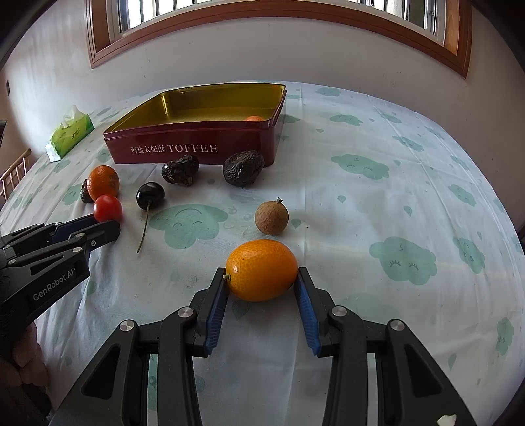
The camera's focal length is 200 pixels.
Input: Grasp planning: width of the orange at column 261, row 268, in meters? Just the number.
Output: 0.039
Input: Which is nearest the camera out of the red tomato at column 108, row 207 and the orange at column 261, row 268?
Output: orange
